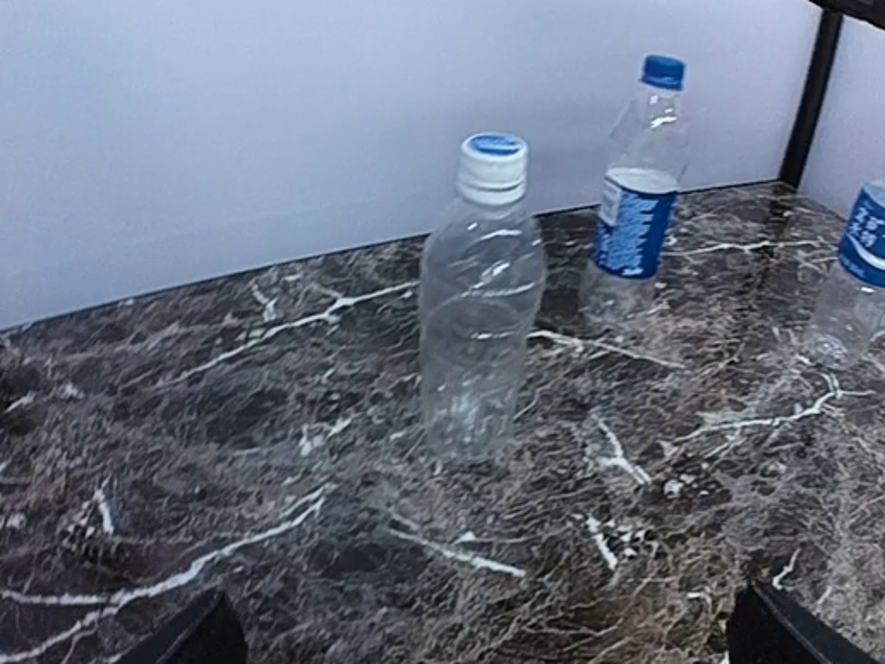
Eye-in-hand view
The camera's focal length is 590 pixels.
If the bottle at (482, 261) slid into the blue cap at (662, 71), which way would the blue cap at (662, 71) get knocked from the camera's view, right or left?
right
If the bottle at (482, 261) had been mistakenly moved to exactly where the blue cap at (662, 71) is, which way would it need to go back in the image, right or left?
left
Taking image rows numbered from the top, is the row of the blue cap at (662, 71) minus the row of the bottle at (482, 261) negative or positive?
negative
